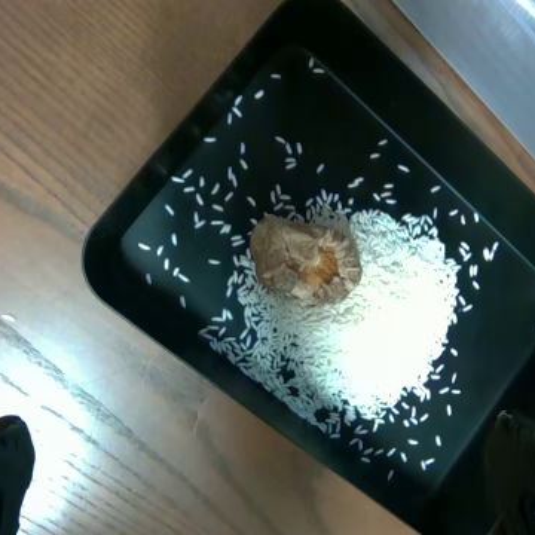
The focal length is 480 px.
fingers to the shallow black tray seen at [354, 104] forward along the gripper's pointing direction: 22.4 centimeters
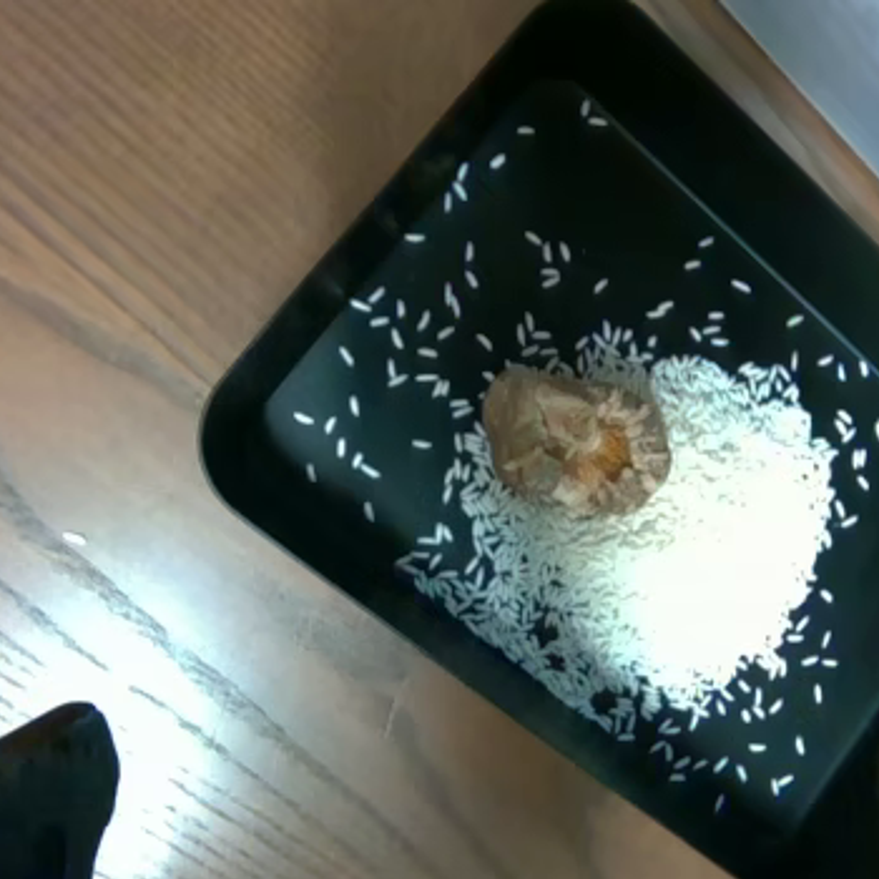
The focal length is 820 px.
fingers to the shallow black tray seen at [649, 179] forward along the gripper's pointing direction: 22.3 centimeters
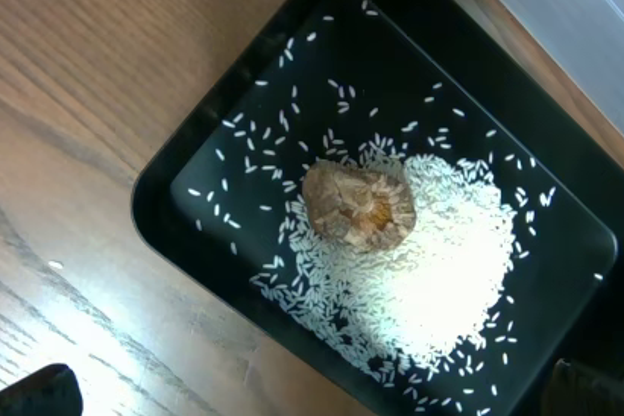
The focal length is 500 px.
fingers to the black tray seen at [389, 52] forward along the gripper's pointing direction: 22.3 centimeters
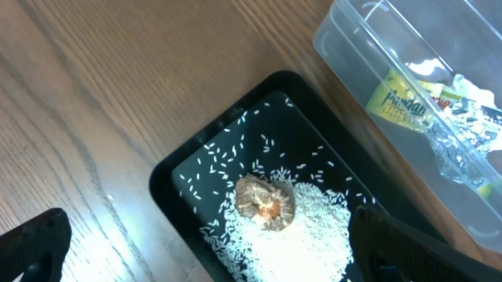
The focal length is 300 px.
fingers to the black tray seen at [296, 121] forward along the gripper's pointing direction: 22.3 centimeters
